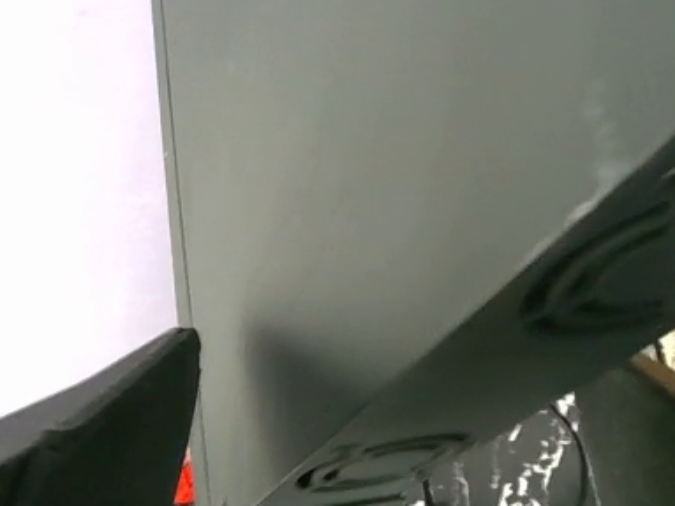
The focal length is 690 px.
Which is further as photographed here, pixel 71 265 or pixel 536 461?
pixel 71 265

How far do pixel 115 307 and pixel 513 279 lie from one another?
35.20 inches

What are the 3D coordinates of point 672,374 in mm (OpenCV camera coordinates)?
(55, 20, 108)

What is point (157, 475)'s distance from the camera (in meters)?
0.12

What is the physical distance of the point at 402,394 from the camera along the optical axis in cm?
10.0

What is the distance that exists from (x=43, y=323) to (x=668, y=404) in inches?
34.80

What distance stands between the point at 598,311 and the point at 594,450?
4.8cm

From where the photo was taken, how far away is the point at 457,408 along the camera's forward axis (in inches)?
4.40

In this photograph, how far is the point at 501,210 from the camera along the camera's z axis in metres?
0.07

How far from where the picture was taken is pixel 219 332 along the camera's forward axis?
0.18m

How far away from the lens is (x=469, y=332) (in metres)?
0.08

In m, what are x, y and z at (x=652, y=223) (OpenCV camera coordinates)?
(0.031, -0.003, 0.066)

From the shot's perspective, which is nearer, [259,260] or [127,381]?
[127,381]

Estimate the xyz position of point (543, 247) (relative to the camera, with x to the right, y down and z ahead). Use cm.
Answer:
(2.1, -0.1, 6.8)

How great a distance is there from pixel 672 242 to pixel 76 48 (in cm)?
90.7

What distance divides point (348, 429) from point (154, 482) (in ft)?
0.11

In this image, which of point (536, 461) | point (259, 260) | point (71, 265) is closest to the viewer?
point (259, 260)

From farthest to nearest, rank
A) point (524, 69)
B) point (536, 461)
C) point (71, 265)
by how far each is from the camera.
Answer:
point (71, 265) → point (536, 461) → point (524, 69)

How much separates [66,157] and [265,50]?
0.79m

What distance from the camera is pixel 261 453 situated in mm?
146

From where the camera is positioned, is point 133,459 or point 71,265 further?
point 71,265

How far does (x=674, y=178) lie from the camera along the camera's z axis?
0.06 meters

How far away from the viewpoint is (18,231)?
85.6cm
